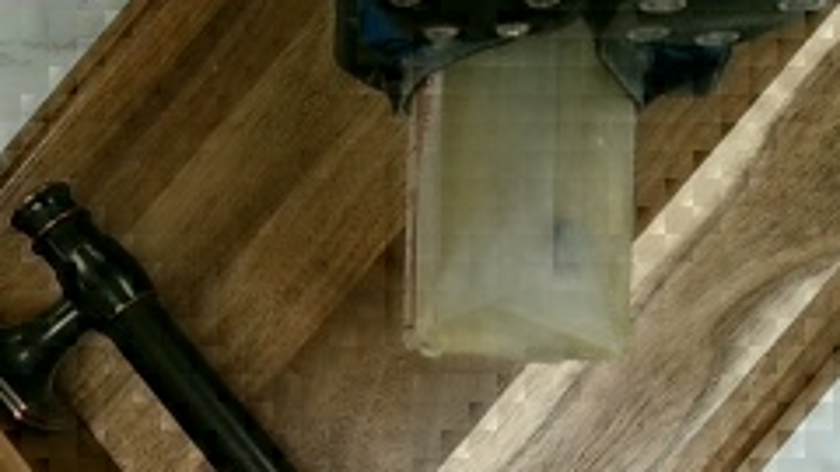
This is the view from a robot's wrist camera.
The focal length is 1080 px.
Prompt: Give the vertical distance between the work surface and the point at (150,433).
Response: 1.5 centimeters

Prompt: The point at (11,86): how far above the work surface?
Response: 0.0 centimeters

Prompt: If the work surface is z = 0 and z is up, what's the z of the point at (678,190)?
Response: 1.6 centimeters

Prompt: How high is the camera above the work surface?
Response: 44.4 centimeters

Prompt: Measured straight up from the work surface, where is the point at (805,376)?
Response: 1.7 centimeters

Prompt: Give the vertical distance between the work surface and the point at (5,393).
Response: 9.9 centimeters

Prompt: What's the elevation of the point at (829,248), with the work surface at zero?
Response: 1.8 centimeters

